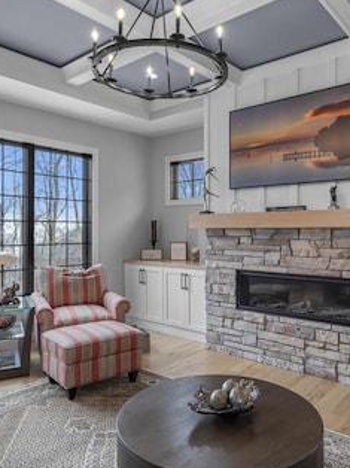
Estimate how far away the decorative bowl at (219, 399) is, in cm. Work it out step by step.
Edges: (191, 398), (260, 394)
Physical span: about 34.5 cm
Span in the image = sqrt((260 - 191)^2 + (398 - 394)^2) = 69 px
Focal length: about 400 px
Depth = focal length * physical span / span in the image = 400 * 34.5 / 69 = 200.0 cm
